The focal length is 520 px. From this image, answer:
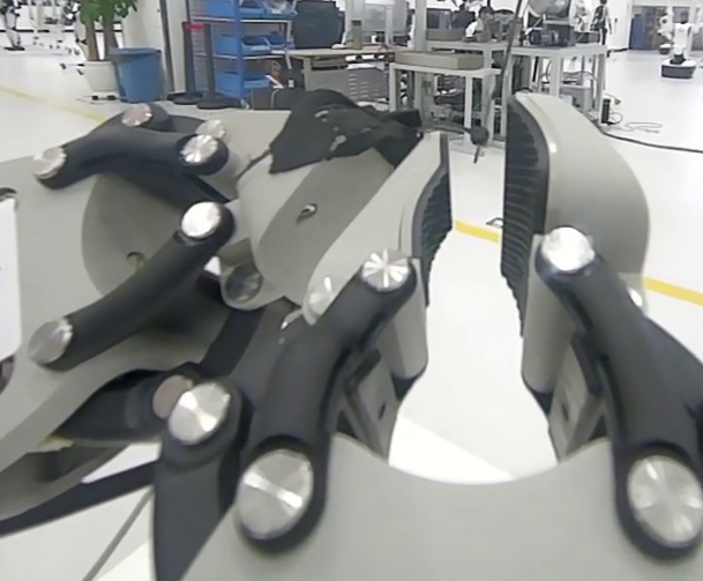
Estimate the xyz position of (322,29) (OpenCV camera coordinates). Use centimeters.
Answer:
(-29.5, -228.7, 432.6)

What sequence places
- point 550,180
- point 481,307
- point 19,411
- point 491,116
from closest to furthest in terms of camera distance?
1. point 550,180
2. point 19,411
3. point 481,307
4. point 491,116

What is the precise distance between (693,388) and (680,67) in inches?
287.33

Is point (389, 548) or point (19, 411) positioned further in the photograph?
point (19, 411)

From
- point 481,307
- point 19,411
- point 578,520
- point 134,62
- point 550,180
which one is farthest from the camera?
point 134,62

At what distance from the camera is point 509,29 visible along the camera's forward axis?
355.9 cm

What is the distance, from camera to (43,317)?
134 millimetres

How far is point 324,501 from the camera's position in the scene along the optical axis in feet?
0.227

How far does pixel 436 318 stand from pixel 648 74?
568.5cm

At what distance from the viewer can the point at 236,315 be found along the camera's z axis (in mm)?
139

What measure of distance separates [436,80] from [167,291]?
14.670 feet

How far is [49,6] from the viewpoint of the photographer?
6333 mm

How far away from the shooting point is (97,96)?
5.115 metres

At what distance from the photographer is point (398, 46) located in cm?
393.7

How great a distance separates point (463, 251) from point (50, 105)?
4.067m

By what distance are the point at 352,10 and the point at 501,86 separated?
1.395 metres

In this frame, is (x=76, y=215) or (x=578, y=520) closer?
(x=578, y=520)

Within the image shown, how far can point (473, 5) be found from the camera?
12.700ft

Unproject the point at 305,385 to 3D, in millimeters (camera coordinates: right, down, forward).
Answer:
(-5, 11, 77)

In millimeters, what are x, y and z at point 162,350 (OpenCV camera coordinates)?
(-40, 10, 137)

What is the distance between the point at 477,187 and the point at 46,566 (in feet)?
8.126

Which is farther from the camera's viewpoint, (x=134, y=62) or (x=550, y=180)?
(x=134, y=62)

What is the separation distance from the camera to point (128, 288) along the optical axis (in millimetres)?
126
